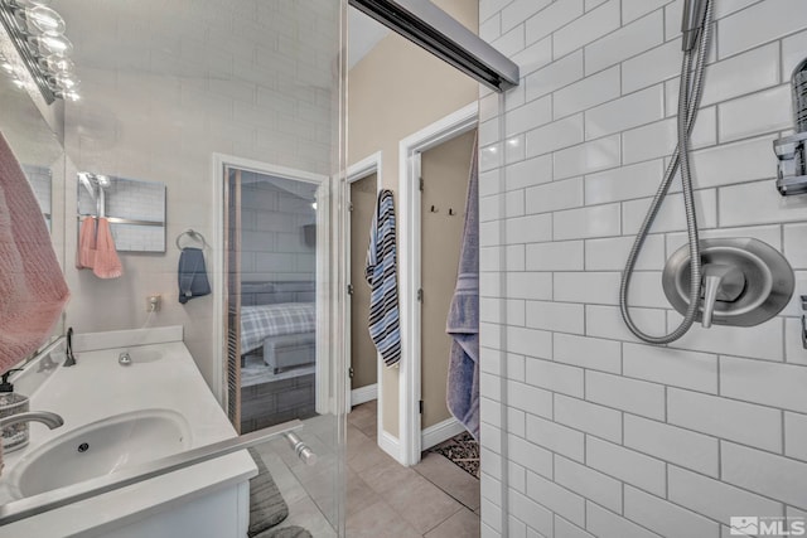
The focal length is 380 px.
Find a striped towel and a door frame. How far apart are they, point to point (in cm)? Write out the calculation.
Striped towel: at (383, 281), depth ≈ 233.3 cm
Door frame: at (414, 267), depth ≈ 223.2 cm
Offset in the image plane ≈ 20.0 cm
Depth offset = 233.3 − 223.2 = 10.1 cm
Straight-line distance = √(offset in the image plane² + depth offset²) = √(20.0² + 10.1²) = 22.4 cm
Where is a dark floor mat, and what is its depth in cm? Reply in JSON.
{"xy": [460, 452], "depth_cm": 232.5}
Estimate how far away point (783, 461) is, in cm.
96.7
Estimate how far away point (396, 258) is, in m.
2.33
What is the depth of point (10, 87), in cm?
80.4
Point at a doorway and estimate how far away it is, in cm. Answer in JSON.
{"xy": [431, 271], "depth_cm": 234.5}
